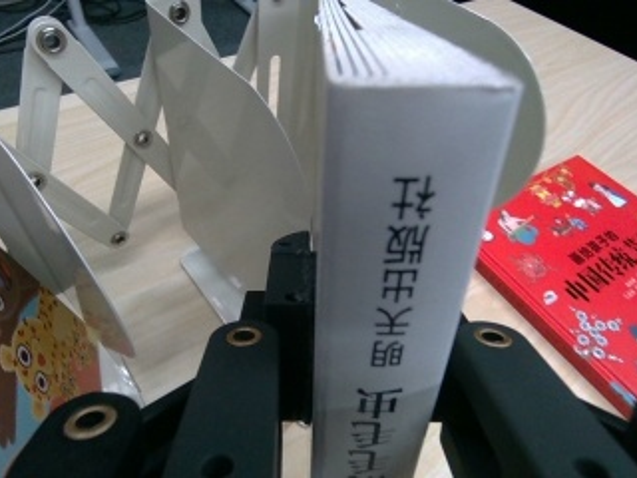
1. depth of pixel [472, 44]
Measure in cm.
15.1 cm
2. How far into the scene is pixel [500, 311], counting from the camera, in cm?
28.3 cm
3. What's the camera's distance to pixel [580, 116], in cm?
45.7 cm
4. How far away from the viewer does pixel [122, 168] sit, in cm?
20.4 cm
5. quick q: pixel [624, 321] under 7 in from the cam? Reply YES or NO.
NO
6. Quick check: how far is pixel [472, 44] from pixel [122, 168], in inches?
6.3 in
